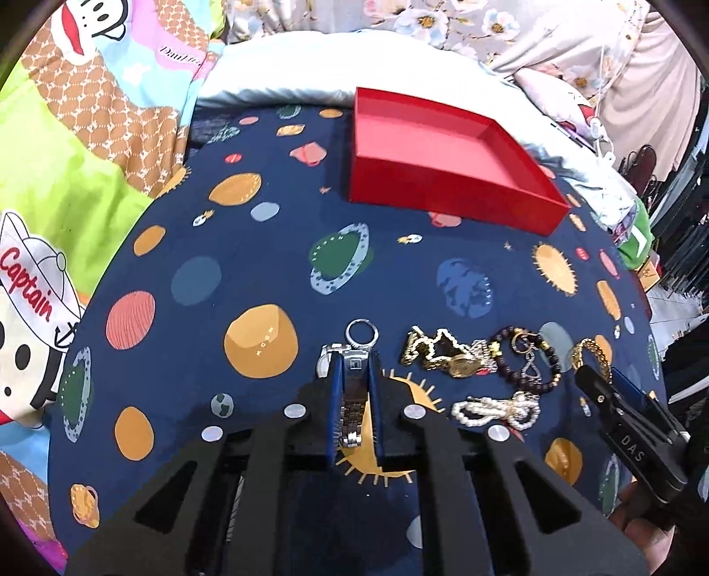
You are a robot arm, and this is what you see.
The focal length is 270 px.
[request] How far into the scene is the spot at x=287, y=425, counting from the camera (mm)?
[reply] 65 millimetres
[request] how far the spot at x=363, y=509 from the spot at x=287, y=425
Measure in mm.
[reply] 97 millimetres
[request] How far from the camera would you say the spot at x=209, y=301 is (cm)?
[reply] 16.6 centimetres
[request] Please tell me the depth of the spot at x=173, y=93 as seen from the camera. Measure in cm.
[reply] 27.9 centimetres
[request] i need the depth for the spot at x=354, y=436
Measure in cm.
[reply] 12.5 centimetres
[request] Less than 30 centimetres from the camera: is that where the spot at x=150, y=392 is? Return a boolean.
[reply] true
